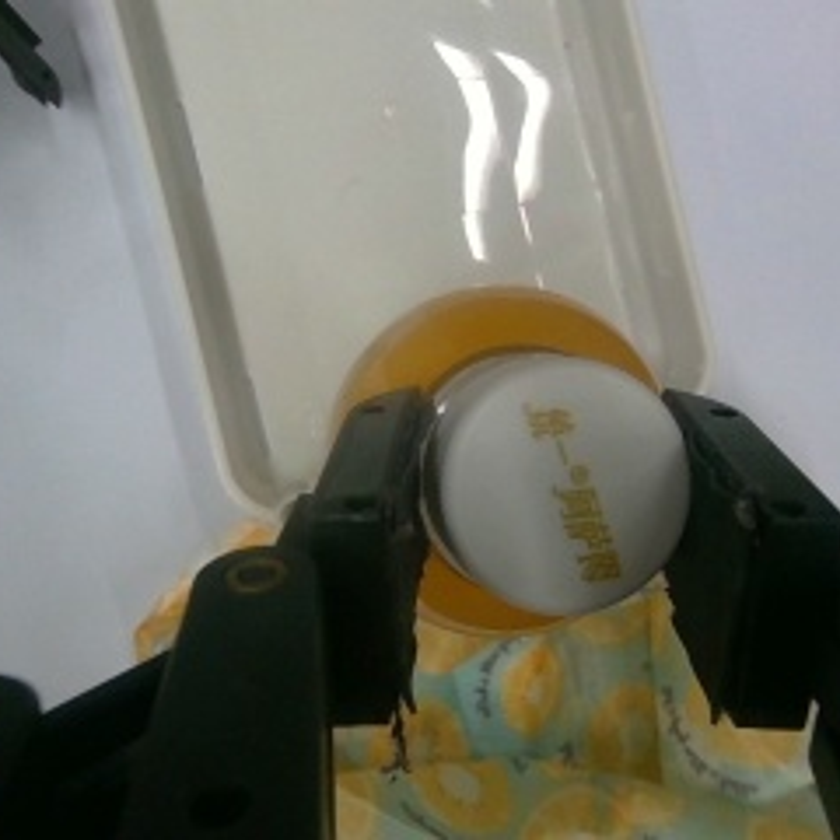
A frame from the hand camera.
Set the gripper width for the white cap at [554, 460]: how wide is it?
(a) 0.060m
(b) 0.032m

(b) 0.032m

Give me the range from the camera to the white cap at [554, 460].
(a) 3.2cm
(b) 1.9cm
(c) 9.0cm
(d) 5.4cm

(c) 9.0cm

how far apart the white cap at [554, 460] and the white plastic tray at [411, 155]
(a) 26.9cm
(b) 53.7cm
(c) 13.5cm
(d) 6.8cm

(a) 26.9cm

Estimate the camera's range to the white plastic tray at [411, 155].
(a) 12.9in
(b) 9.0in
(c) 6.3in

(a) 12.9in

